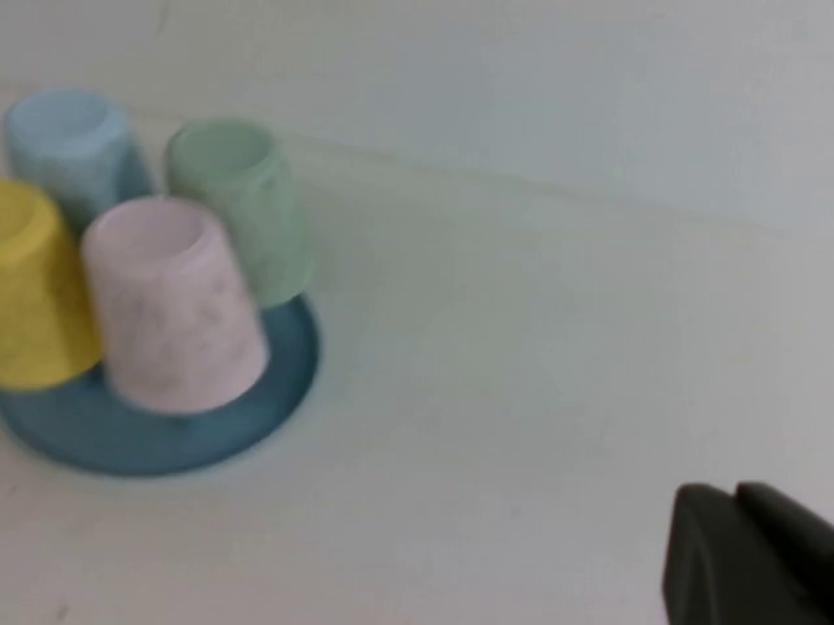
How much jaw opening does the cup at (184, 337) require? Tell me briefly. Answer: Around 6.4 centimetres across.
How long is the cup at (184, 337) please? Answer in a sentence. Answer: I make the cup at (184, 337) about 10.0 centimetres.
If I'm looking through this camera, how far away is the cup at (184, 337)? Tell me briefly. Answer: 34.7 centimetres, roughly.
